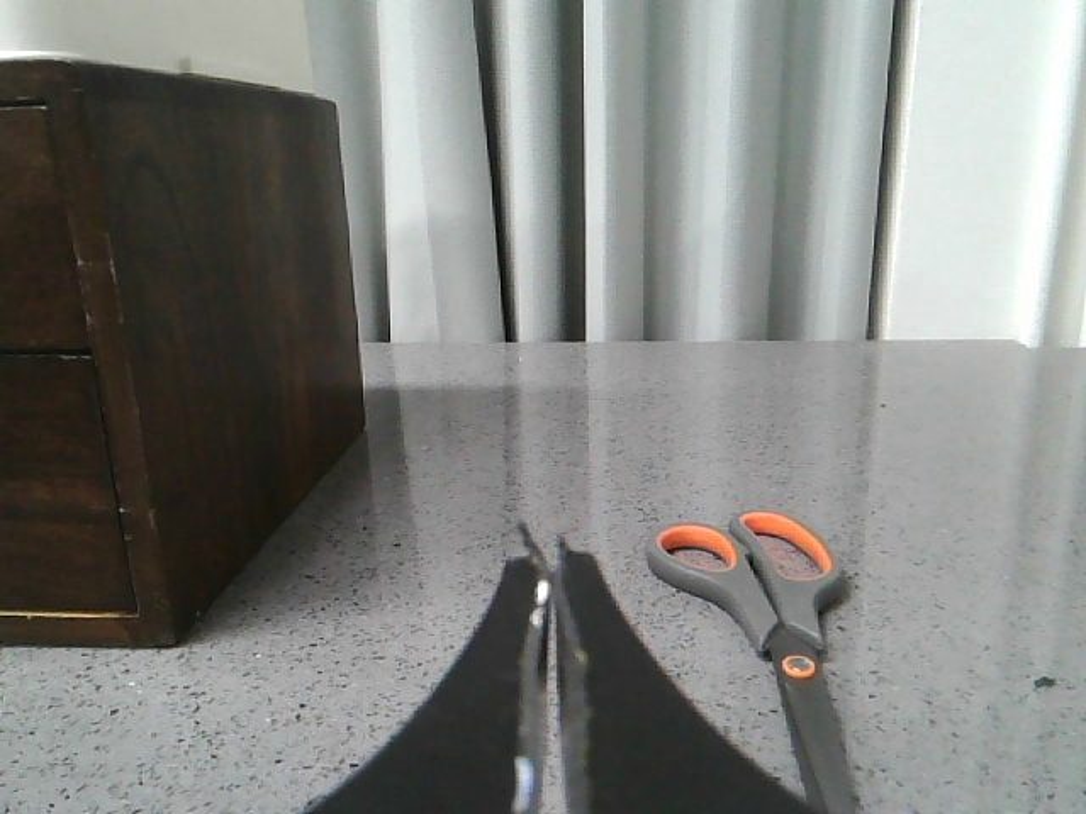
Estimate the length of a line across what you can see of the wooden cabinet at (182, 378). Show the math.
True size ≈ 21.2 cm
Opposite edges: (182, 75), (182, 640)
Size in pixels = 640 − 75 = 565 px
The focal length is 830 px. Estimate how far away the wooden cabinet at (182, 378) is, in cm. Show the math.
Depth = focal length × true size / size in pixels = 830 × 21.2 / 565 = 31.1 cm
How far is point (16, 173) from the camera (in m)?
0.263
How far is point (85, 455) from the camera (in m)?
0.290
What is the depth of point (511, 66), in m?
0.693
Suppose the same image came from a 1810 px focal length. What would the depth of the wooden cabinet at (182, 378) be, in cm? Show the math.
Depth = focal length × true size / size in pixels = 1810 × 21.2 / 565 = 67.9 cm
